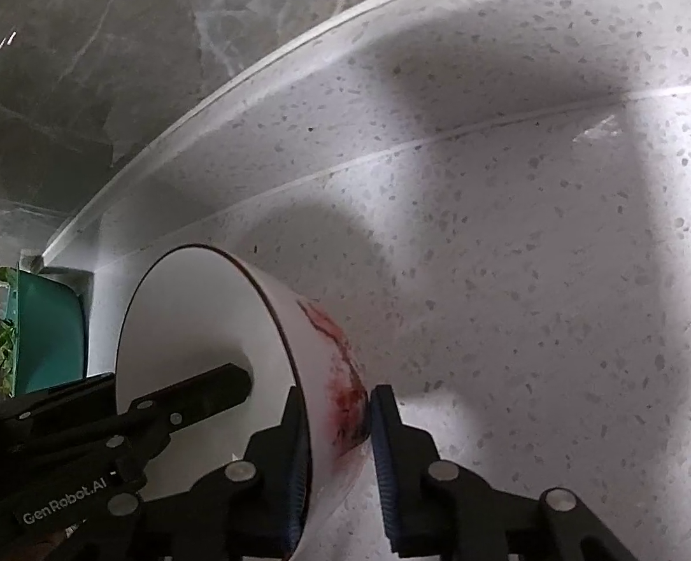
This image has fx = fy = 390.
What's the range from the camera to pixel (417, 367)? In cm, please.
13.1 cm
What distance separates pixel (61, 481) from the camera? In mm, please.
87 mm
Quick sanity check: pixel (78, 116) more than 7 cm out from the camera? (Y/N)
Y
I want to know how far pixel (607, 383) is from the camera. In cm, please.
9.2 cm
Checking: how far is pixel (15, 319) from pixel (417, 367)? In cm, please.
35.2 cm
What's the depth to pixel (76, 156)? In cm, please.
15.5 cm
